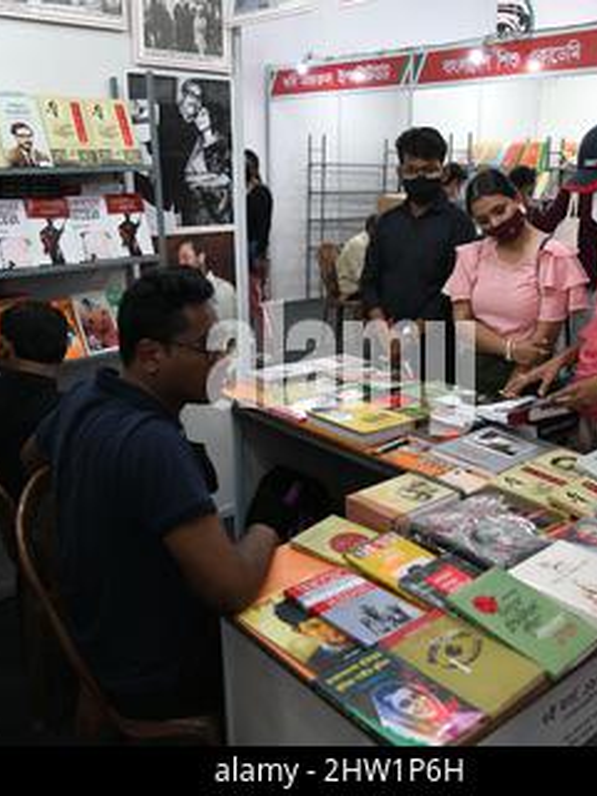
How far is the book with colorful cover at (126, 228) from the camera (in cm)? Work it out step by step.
Opposite edges: (121, 192), (140, 256)
Real size ~ 28.0 cm
Size in pixels = sqrt((140 - 121)**2 + (256 - 192)**2) = 67 px
Focal length ~ 750 px
Depth = focal length * real size / size in pixels = 750 * 28.0 / 67 = 313.4 cm
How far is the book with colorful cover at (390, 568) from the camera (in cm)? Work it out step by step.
Opposite edges: (347, 560), (408, 594)
Real size ~ 14.9 cm
Size in pixels = sqrt((408 - 347)**2 + (594 - 560)**2) = 70 px
Depth = focal length * real size / size in pixels = 750 * 14.9 / 70 = 159.6 cm
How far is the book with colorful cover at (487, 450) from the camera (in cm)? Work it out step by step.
Opposite edges: (433, 449), (541, 448)
Real size ~ 30.6 cm
Size in pixels = sqrt((541 - 433)**2 + (449 - 448)**2) = 108 px
Depth = focal length * real size / size in pixels = 750 * 30.6 / 108 = 212.5 cm
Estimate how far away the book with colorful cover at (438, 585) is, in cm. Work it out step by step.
Opposite edges: (398, 587), (478, 572)
Real size ~ 16.2 cm
Size in pixels = sqrt((478 - 398)**2 + (587 - 572)**2) = 81 px
Depth = focal length * real size / size in pixels = 750 * 16.2 / 81 = 150.0 cm
